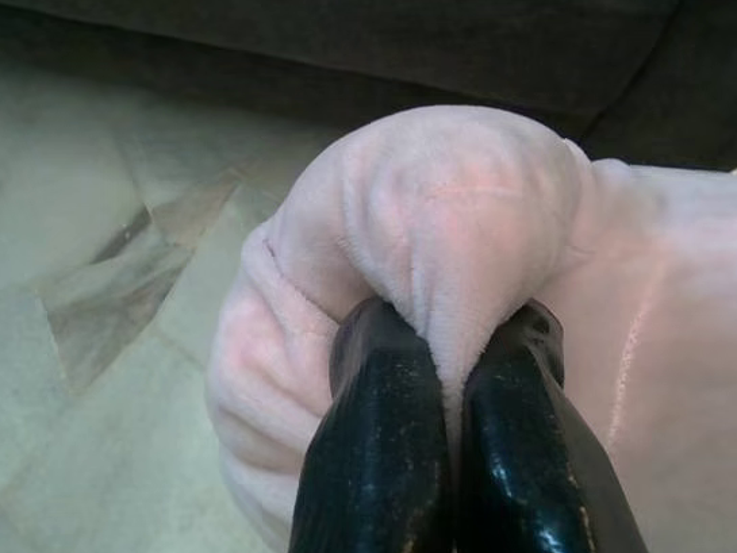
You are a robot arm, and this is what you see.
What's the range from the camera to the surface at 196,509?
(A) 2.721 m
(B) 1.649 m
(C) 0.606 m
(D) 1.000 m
(C)
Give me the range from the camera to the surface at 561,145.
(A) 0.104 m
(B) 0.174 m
(A)
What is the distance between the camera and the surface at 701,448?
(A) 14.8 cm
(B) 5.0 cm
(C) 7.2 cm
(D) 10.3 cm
(D)
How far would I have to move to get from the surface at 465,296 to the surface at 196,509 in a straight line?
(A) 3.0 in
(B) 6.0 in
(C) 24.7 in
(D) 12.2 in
(C)
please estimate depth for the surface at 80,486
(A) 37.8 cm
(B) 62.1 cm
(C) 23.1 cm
(B)
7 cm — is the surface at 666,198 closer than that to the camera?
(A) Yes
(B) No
(B)
